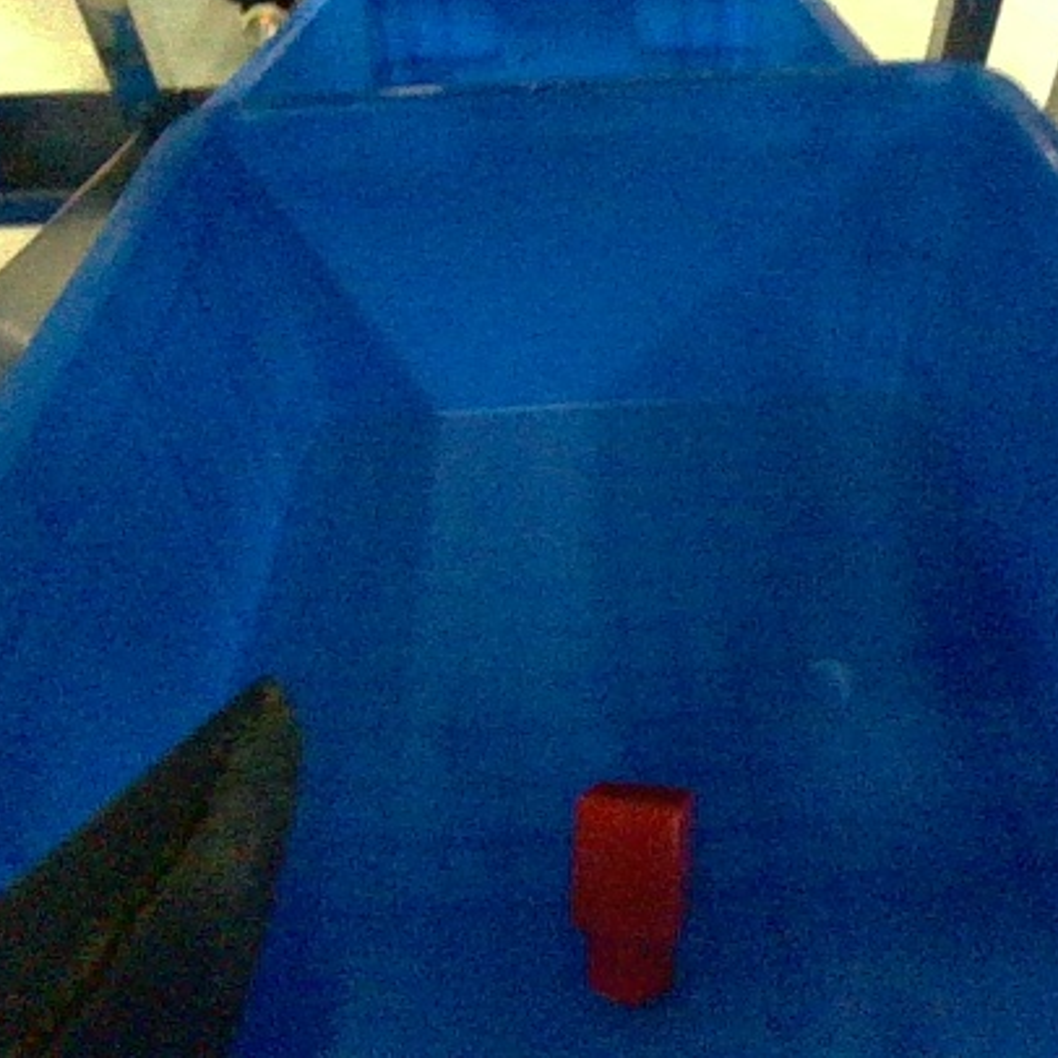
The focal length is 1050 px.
Input: need width of the red block
Tell me briefly.
Output: Close to 3.1 cm.
